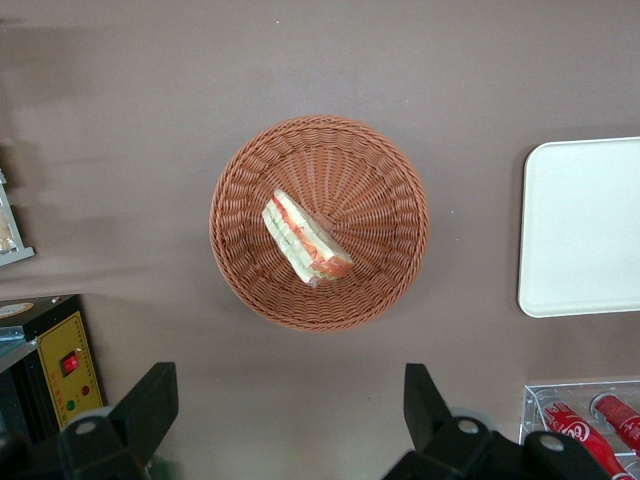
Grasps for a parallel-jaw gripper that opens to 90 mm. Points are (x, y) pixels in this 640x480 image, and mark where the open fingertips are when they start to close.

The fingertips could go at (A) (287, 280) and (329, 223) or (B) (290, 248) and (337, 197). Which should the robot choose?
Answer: A

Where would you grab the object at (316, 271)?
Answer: [[285, 277], [329, 224]]

